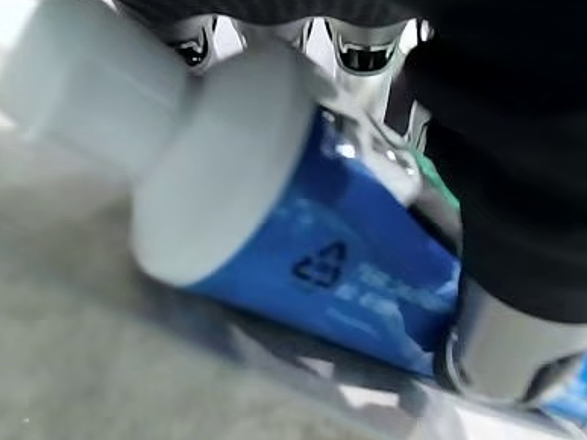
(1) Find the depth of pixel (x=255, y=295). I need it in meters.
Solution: about 0.094 m
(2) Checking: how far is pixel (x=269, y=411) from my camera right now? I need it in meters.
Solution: about 0.102 m
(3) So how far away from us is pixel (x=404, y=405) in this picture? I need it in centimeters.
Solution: about 11.1 cm
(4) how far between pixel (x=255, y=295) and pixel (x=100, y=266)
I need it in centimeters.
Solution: about 2.9 cm
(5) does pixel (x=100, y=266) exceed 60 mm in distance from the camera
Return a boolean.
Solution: true
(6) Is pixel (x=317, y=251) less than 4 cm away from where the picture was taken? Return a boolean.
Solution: false
